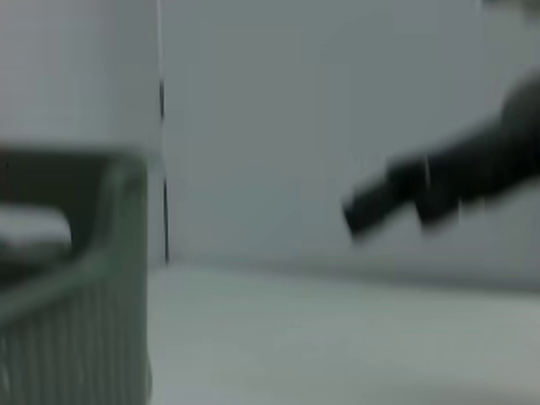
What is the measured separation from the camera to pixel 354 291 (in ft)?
2.820

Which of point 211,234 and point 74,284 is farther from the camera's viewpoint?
point 211,234

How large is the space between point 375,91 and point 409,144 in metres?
0.062

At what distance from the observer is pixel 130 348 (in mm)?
388

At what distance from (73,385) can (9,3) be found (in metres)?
0.429

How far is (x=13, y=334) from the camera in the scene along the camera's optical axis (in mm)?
295

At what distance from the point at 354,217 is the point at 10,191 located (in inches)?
7.15

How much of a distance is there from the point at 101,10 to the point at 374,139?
294 mm

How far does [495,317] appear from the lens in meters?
0.777

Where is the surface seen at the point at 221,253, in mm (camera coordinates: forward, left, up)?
(956, 53, -56)

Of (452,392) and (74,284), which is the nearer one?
(74,284)

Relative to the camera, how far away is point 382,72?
86.7 centimetres

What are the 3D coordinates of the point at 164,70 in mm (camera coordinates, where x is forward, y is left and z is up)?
(931, 113, 142)

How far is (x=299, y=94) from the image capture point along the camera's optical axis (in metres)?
0.895

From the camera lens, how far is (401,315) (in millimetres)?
781

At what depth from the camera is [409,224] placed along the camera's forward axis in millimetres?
891

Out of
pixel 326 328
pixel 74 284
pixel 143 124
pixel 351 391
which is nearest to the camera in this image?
pixel 74 284

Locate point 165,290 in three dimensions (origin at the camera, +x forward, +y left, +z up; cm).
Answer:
(86.7, 10.5, -8.9)

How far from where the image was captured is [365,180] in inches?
35.18

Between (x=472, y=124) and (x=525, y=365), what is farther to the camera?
(x=472, y=124)

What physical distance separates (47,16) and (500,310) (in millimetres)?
474

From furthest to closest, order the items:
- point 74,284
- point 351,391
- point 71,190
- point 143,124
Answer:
1. point 143,124
2. point 351,391
3. point 71,190
4. point 74,284

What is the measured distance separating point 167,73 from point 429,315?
1.237 ft
